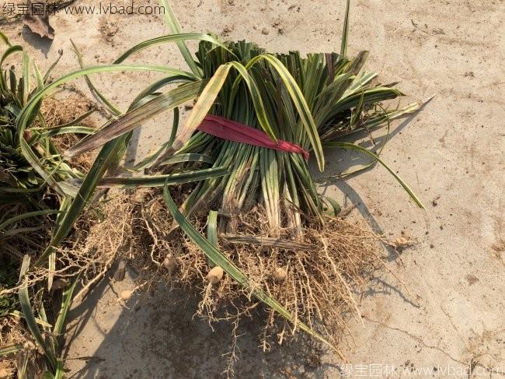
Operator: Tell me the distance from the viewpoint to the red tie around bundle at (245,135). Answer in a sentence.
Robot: I'd estimate 646 millimeters.
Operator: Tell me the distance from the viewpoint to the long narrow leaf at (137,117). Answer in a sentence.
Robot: I'd estimate 590 millimeters.
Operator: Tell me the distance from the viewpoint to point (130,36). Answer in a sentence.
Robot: I'd estimate 852 millimeters.
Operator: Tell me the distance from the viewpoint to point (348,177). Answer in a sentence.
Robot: I'd estimate 764 millimeters.
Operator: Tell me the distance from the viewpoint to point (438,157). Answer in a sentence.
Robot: I'd estimate 757 millimeters.
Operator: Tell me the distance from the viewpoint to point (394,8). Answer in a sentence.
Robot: I'd estimate 807 millimeters.
